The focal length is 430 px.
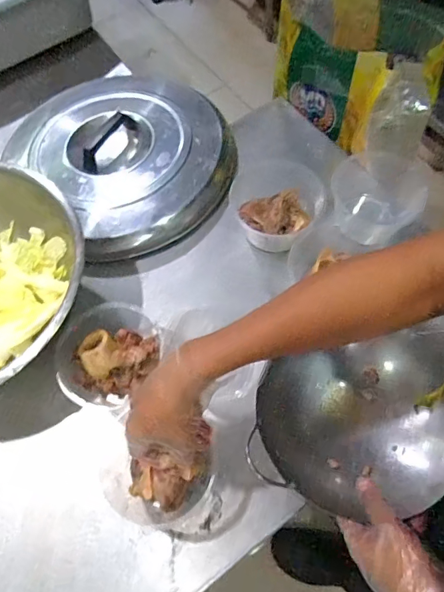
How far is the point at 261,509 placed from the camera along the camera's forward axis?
58.2cm

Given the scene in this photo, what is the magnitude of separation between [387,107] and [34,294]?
0.610 m

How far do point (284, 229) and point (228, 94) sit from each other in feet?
4.839

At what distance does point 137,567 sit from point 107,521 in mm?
66

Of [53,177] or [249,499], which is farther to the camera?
[53,177]

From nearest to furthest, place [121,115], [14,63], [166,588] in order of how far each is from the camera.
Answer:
[166,588], [121,115], [14,63]

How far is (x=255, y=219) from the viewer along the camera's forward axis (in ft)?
2.217

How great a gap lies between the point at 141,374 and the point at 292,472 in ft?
0.800

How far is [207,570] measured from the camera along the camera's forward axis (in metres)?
0.559

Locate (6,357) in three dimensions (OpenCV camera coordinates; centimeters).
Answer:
(-31.7, 8.8, 63.4)

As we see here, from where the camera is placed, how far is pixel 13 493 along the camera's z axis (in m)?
0.595

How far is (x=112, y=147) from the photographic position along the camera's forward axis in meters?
0.774

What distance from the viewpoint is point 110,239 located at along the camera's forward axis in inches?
27.63

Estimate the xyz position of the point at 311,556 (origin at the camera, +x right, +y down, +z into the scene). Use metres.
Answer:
(0.244, 0.713, 1.199)

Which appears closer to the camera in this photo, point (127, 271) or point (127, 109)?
point (127, 271)

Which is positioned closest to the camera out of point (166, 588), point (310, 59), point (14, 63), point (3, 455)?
point (166, 588)

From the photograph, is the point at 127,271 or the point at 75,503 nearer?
the point at 75,503

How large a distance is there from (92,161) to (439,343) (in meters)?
0.641

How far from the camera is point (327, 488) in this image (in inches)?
20.19

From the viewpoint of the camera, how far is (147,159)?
752mm

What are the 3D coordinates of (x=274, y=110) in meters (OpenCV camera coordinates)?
(0.101, -0.361, 0.819)

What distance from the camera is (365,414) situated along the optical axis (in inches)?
23.74

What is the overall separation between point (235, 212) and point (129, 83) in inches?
15.75
